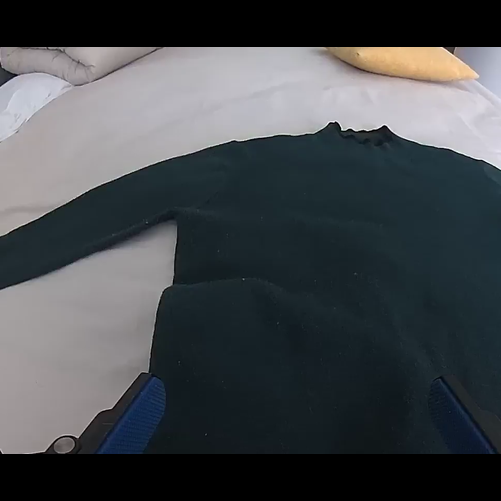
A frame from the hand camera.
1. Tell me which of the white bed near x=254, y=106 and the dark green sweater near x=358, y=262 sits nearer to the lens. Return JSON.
{"estimate": "dark green sweater"}
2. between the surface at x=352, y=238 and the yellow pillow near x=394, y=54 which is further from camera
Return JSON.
{"estimate": "yellow pillow near x=394, y=54"}
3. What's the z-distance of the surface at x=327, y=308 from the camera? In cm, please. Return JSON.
{"estimate_cm": 28.7}
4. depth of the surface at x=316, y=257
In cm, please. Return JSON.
{"estimate_cm": 32.4}
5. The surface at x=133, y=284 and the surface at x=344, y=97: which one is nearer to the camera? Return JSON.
{"estimate": "surface at x=133, y=284"}
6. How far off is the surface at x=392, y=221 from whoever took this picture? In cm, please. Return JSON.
{"estimate_cm": 36.5}
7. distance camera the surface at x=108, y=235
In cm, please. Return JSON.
{"estimate_cm": 39.0}
